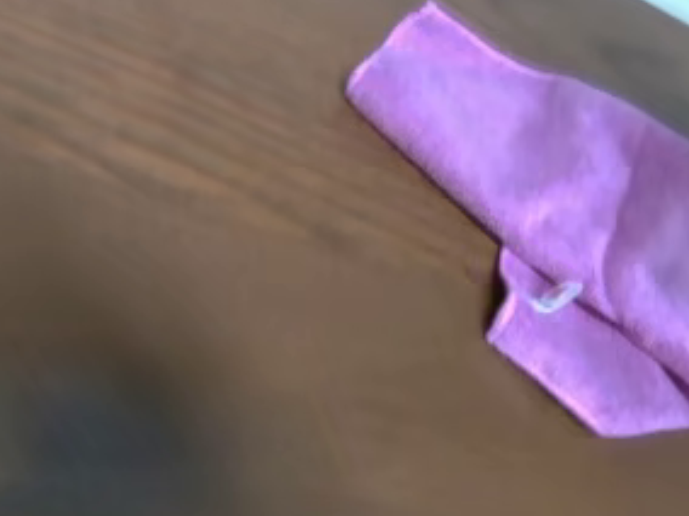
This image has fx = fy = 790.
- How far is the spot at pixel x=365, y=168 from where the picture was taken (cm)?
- The camera is 37.9 cm from the spot at pixel x=365, y=168.
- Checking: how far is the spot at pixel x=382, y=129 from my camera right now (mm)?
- Maybe 395 mm.
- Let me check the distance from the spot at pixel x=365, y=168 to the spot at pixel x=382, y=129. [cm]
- Best guess: 2.8 cm.
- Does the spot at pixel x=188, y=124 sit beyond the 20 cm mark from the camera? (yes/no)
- yes
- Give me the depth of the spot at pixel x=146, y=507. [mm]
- Estimated at 242 mm.
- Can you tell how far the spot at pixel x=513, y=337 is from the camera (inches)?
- I'd say 14.0 in.
